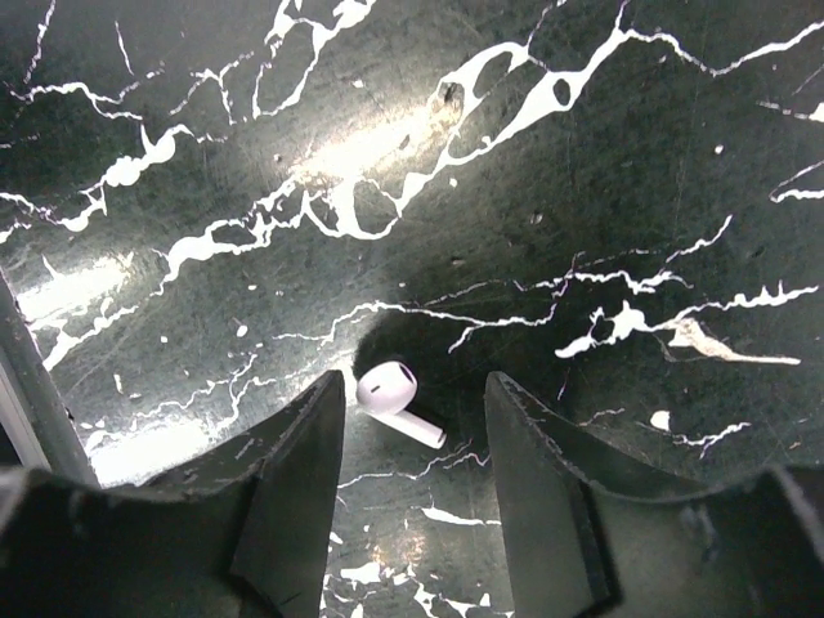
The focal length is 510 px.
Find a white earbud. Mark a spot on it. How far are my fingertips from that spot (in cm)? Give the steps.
Where the fingertips would meet: pixel (411, 380), depth ≈ 14.9 cm
White earbud: pixel (388, 389), depth ≈ 15.0 cm
Ahead = object depth - fingertip depth = 15.0 - 14.9 = 0.1 cm
Right of the fingertips ≈ -0.7 cm
Down from the fingertips ≈ 0.3 cm
Total distance = sqrt(ahead^2 + right^2 + down^2) = sqrt(0.1^2 + (-0.7)^2 + 0.3^2) = 0.8 cm
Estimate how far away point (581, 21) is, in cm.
13.2
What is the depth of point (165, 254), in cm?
16.7
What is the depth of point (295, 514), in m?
0.091
